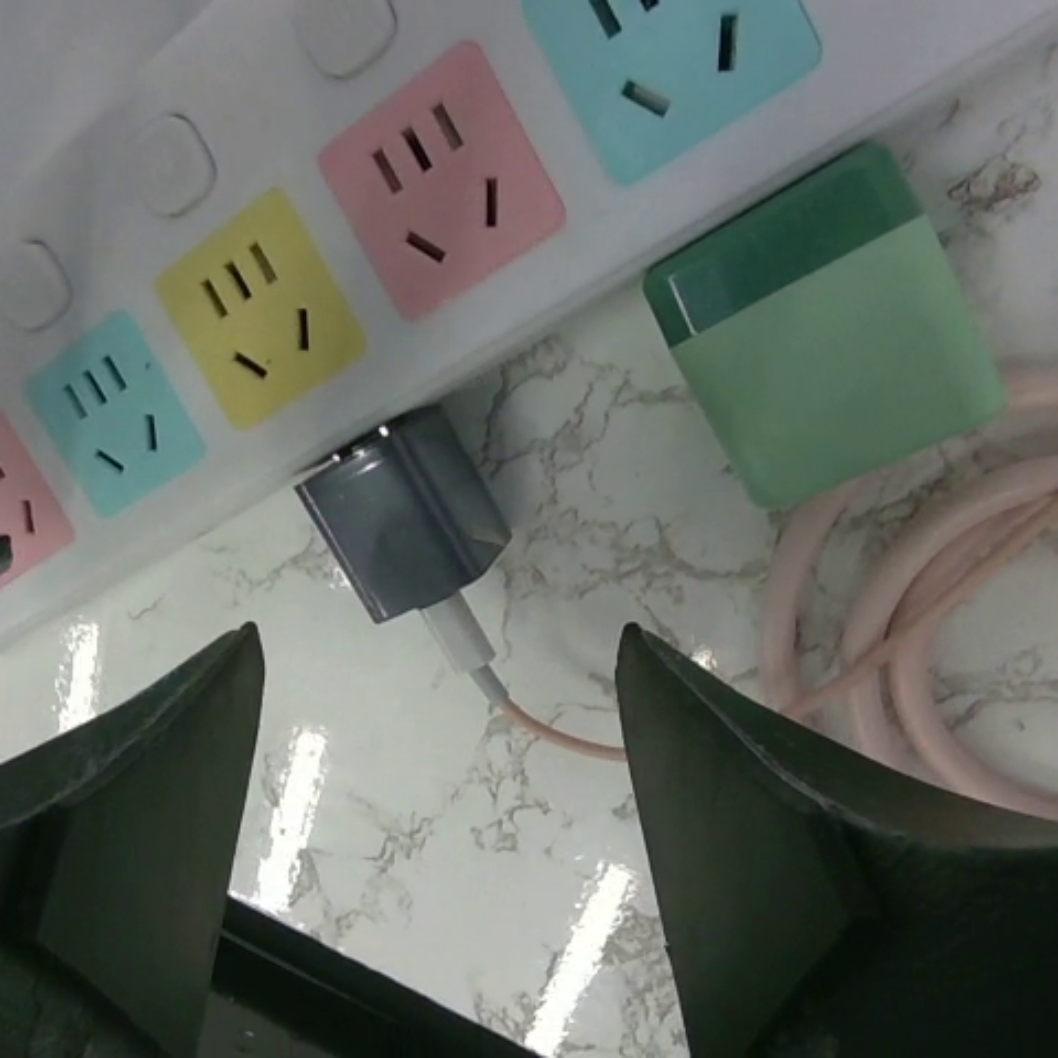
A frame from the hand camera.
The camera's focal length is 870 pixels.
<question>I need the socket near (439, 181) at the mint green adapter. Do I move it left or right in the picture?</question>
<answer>Right</answer>
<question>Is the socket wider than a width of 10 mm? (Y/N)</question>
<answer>Y</answer>
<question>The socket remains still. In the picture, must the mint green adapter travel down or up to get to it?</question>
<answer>Up</answer>
